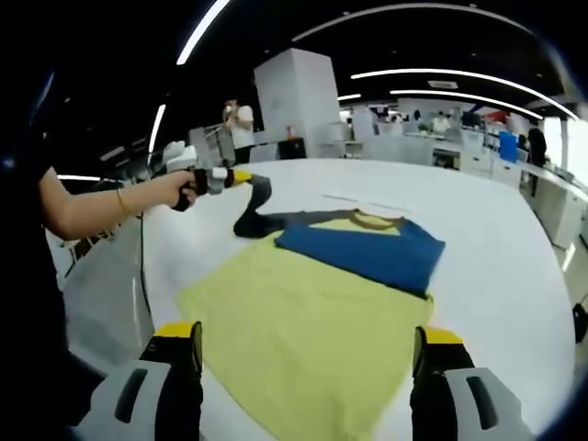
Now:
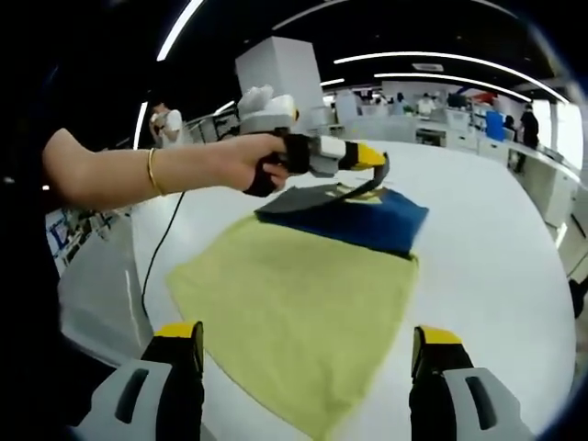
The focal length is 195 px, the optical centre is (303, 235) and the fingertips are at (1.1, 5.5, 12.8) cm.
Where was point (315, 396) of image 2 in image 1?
[323, 429]
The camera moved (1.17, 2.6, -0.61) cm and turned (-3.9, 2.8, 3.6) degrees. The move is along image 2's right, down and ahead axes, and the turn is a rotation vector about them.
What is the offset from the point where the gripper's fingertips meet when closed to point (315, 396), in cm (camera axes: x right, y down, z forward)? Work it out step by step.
Match in image 1: (323, 429)
Lens distortion: too large to triangulate
Estimated depth ≈ 13.0 cm
Right of the camera ≈ 1.1 cm
Down from the camera ≈ 14.3 cm
From the fingertips = (right, down, depth) - fingertips = (1.1, 14.3, 13.0) - (1.1, 5.5, 12.8) = (0.0, 8.8, 0.2) cm
Between the fingers? no
